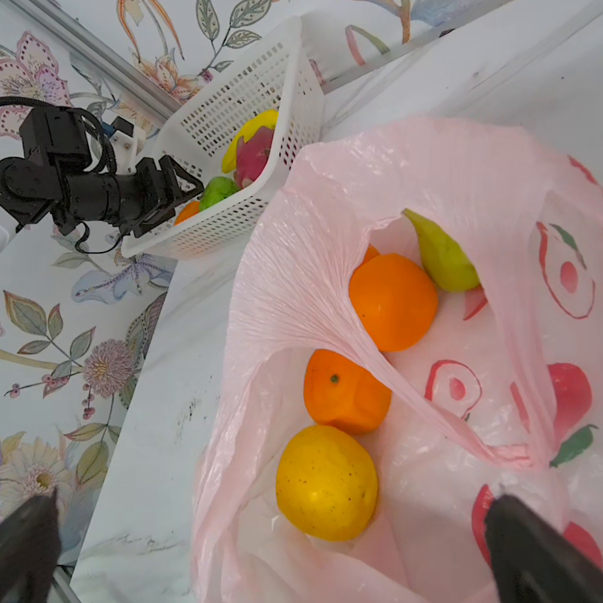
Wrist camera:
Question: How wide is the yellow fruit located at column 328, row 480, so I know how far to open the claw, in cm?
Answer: That'd be about 7.7 centimeters.

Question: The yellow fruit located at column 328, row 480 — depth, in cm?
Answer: Approximately 32.9 centimeters.

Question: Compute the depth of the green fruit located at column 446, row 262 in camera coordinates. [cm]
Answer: 33.8 centimeters or so.

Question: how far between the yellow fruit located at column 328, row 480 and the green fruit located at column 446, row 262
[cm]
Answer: About 17.8 centimeters, straight-line.

